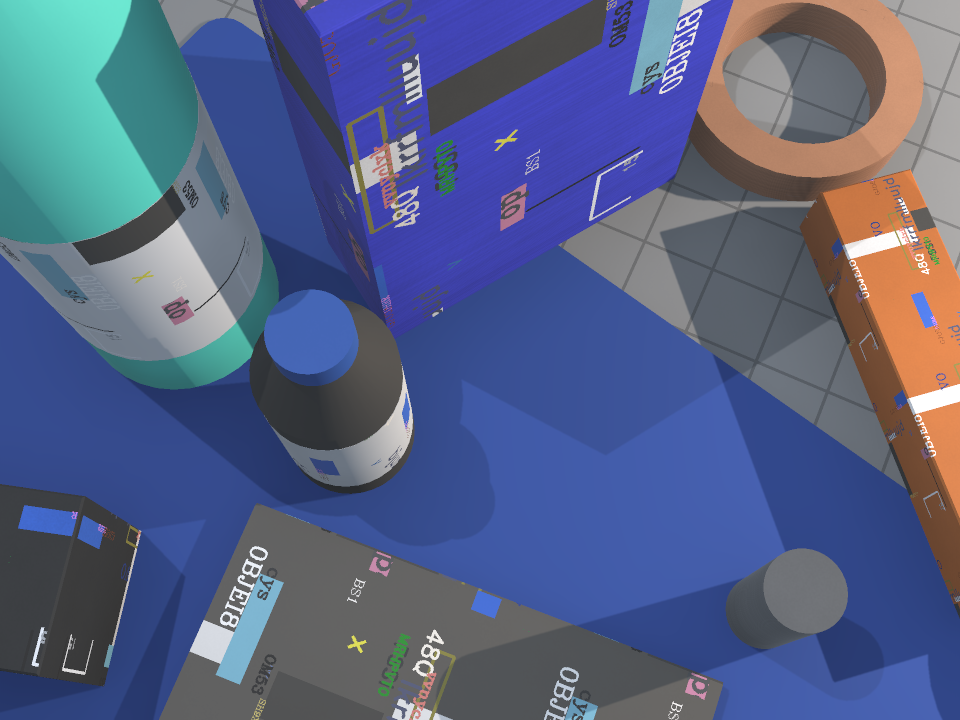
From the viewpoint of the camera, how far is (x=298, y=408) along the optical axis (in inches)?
15.68

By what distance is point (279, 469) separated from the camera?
1.626ft

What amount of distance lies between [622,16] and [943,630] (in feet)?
0.93

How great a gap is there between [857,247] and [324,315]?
0.790ft

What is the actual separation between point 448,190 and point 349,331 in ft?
0.23

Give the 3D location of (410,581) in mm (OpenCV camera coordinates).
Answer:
(-29, 91, 470)

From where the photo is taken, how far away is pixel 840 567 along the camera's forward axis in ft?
1.58

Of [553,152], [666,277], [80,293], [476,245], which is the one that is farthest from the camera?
[666,277]

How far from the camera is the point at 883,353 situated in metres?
0.48

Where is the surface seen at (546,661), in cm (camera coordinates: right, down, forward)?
(2.7, 12.1, 46.0)

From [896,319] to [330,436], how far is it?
24.2cm

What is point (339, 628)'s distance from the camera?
46.4 cm

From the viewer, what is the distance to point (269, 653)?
1.513 feet

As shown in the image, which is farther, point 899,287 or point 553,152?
point 899,287

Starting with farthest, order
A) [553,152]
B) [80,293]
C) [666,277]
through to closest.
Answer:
[666,277], [553,152], [80,293]

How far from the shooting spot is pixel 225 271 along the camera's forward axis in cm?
43.8

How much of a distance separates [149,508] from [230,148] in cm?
17.5

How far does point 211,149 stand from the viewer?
39.2 cm

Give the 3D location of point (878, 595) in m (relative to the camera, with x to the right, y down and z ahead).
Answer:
(0.166, 0.098, 0.477)

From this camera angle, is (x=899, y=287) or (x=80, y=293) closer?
(x=80, y=293)

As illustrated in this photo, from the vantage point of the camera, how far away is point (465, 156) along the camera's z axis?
15.65 inches

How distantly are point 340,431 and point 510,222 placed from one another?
4.83 inches
